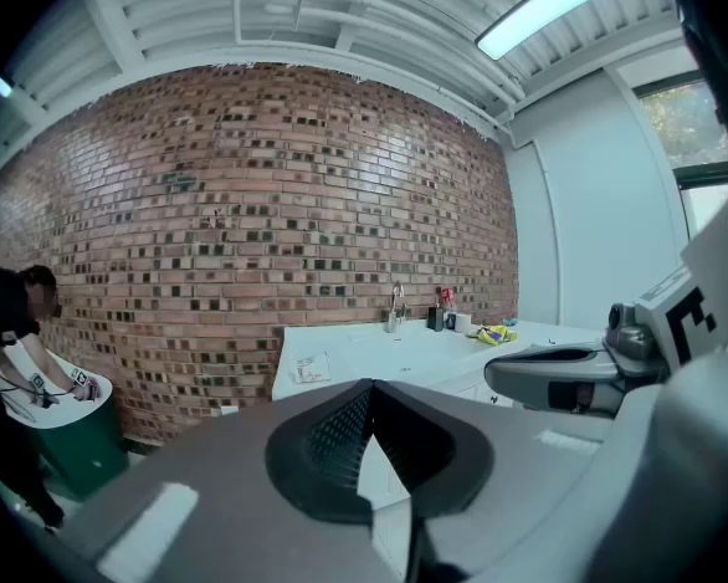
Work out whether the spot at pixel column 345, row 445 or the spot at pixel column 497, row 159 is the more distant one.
spot at pixel column 497, row 159

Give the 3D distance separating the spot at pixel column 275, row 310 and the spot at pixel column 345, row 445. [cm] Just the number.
81.2

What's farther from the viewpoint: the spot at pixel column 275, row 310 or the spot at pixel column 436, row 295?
spot at pixel column 436, row 295

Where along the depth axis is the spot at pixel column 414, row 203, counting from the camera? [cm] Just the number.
100.1

